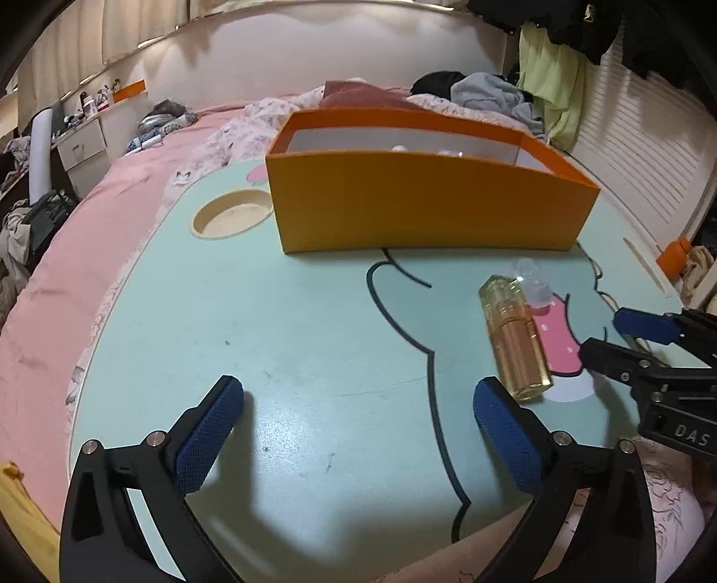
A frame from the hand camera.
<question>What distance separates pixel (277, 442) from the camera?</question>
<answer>10.0 centimetres.</answer>
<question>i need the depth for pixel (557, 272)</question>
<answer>17.0 centimetres.</answer>
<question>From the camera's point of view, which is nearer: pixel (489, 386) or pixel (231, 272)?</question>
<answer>Pixel (489, 386).</answer>
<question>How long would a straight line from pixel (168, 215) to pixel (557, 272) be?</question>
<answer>34.3 centimetres.</answer>
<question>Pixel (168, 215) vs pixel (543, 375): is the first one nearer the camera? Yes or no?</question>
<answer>No.</answer>
